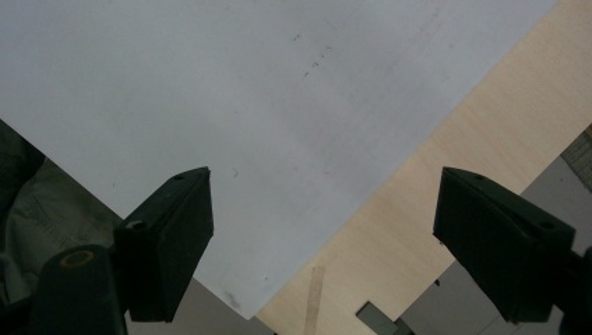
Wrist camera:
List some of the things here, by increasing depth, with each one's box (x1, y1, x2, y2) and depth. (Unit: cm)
- white paper sheet: [0, 0, 554, 317], 26.6 cm
- dark green fabric: [0, 123, 121, 302], 36.9 cm

